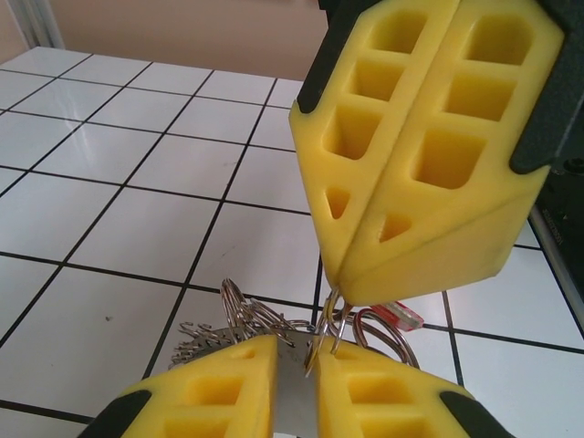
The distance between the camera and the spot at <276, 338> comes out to 92 millimeters.
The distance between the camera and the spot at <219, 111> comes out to 469 millimeters.
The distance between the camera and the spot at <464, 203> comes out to 61 millimeters.
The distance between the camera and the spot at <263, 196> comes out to 355 millimeters.
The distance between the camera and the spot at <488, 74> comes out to 65 millimeters.
